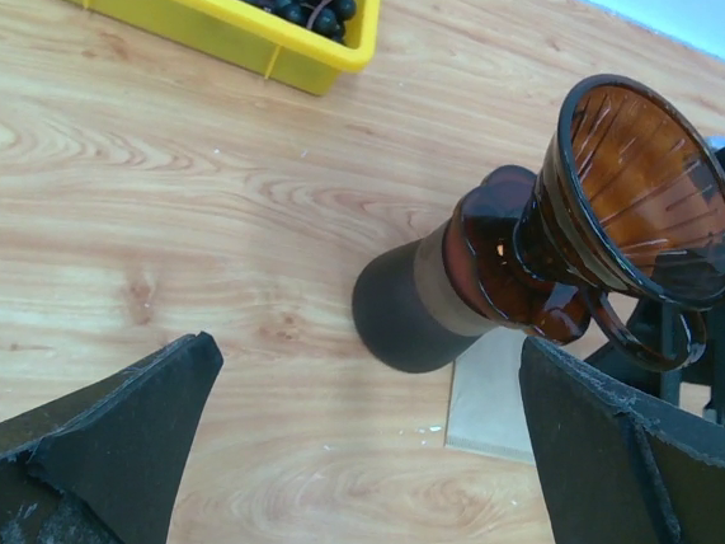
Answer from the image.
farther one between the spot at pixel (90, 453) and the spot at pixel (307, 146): the spot at pixel (307, 146)
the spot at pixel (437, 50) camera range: 51 cm
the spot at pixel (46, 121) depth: 34 cm
